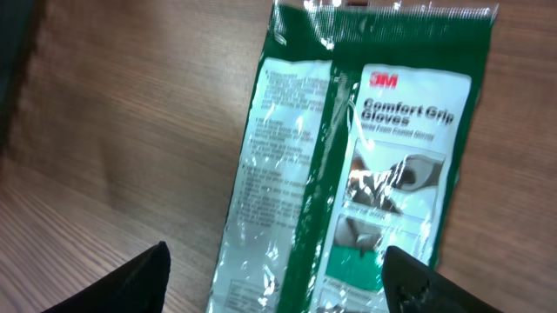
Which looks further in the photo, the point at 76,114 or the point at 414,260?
the point at 76,114

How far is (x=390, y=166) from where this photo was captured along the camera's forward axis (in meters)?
0.17

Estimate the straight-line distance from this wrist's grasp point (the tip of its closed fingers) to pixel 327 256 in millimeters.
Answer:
89

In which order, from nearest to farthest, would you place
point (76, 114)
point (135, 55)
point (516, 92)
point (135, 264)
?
point (135, 264)
point (516, 92)
point (135, 55)
point (76, 114)

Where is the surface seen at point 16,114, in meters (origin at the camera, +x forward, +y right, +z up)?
(0.316, -0.293, 0.047)

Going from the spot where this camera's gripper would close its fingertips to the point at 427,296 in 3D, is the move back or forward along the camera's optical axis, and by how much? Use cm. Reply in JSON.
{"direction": "back", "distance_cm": 2.7}

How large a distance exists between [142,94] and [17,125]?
0.18 metres

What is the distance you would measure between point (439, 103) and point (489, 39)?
4.7 cm

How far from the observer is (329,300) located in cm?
17.2

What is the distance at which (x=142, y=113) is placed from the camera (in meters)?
0.25

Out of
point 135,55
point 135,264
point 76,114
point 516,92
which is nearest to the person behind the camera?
point 135,264

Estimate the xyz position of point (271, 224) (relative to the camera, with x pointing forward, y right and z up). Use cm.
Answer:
(18.9, -0.3, -4.6)

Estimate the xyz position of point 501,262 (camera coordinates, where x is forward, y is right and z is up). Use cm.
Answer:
(15.3, 12.4, -5.8)

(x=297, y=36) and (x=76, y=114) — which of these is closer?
(x=297, y=36)

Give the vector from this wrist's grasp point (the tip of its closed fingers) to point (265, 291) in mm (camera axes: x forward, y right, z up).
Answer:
(92, -7, -55)

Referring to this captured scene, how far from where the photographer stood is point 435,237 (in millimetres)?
158

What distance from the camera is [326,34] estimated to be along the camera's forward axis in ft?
0.63

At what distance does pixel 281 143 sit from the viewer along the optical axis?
0.19 m

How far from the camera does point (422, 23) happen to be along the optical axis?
175 mm

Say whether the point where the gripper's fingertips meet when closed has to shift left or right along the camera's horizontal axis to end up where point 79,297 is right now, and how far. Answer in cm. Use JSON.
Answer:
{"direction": "left", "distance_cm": 4.2}

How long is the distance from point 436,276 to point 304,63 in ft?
0.51

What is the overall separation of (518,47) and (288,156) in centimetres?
14.6

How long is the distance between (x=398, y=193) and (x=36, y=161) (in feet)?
1.15

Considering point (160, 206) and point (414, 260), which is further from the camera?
point (160, 206)

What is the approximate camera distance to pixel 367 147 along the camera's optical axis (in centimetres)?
17.0

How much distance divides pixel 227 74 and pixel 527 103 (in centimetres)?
19.4

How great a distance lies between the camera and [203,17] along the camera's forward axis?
9.30 inches
